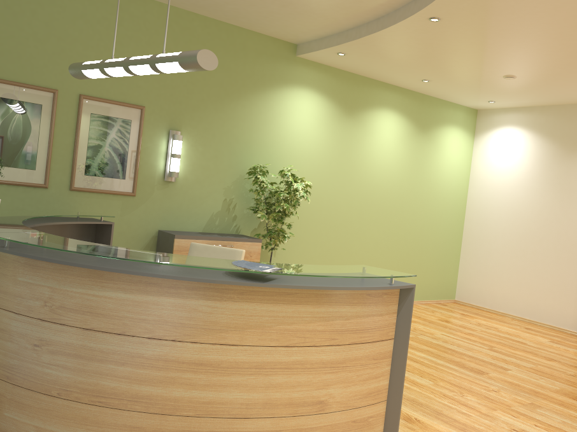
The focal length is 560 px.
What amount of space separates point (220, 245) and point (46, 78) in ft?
8.15

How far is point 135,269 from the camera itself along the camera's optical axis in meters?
2.93

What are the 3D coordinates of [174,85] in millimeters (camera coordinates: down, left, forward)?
(-1486, 1293, 6432)

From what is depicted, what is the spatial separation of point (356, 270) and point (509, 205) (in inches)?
254

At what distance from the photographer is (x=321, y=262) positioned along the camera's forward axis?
312 inches

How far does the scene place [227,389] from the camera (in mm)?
2993

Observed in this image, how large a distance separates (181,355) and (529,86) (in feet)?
21.0

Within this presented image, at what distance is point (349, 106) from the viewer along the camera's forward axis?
796cm

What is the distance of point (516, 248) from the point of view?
8869mm

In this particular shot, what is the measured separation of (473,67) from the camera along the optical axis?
6.88 metres

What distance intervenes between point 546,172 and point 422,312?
9.39 feet

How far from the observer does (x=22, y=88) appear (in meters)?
5.54

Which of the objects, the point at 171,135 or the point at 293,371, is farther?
the point at 171,135

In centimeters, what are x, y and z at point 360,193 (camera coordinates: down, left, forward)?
(-34, -106, 824)

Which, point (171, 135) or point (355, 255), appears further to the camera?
point (355, 255)

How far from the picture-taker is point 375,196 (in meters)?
8.41

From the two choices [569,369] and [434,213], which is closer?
[569,369]

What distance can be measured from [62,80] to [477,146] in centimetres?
673

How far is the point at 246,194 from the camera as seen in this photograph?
712 centimetres

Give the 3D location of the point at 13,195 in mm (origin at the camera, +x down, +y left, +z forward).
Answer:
(-207, 2691, 5590)

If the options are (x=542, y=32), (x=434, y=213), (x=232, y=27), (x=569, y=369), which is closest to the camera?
(x=542, y=32)

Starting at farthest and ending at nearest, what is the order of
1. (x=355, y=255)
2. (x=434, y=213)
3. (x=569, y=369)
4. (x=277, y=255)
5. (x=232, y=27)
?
(x=434, y=213) → (x=355, y=255) → (x=277, y=255) → (x=232, y=27) → (x=569, y=369)

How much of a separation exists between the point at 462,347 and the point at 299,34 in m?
4.21
